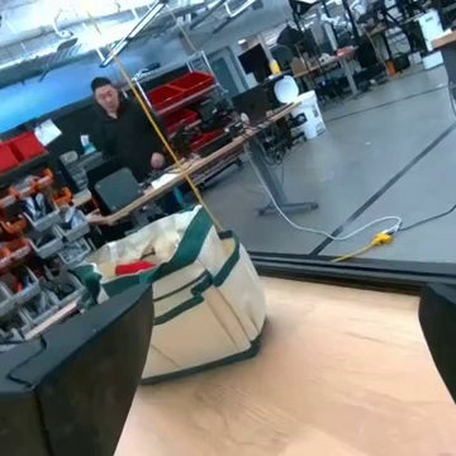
How far laterally do the gripper fingers have to travel to be aligned with the bag located at (208, 286), in millimetres? No need to be exact. Left by 44 millimeters
Ignoring left-right and up-down, how far ahead of the fingers along the approach axis is the bag located at (208, 286), in millimetres? No need to be exact. About 230 millimeters
